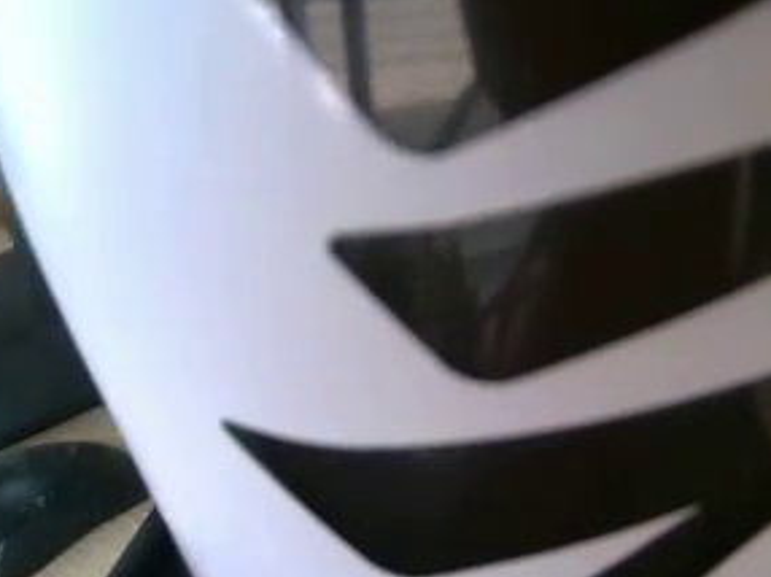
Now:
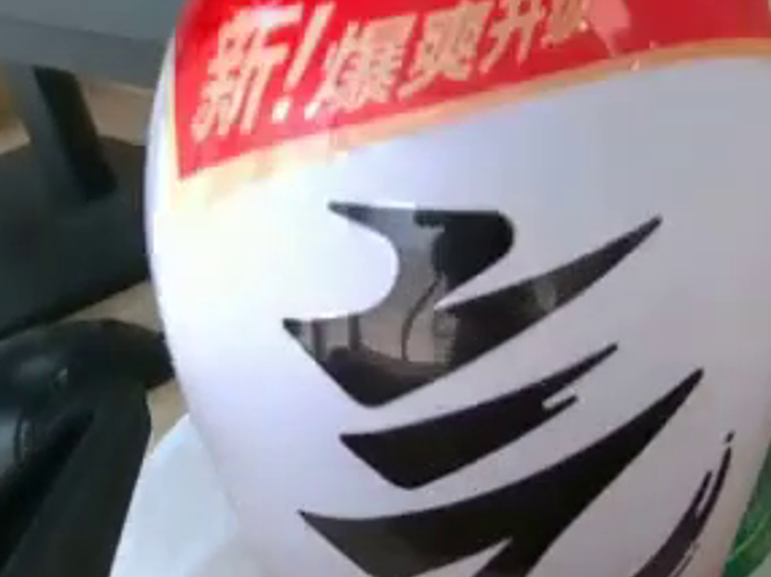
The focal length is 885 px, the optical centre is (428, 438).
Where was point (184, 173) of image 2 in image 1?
moved
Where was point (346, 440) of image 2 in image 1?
moved
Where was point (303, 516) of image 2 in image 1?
moved
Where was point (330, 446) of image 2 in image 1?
moved
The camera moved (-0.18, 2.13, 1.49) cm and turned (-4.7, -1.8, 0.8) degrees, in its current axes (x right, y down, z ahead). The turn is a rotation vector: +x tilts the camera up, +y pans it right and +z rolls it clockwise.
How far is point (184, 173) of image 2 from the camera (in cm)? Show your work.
Same point in image 1: it moved, so can't triangulate
Depth ~ 6.6 cm
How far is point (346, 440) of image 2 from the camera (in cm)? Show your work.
Same point in image 1: it moved, so can't triangulate
Depth ~ 7.1 cm
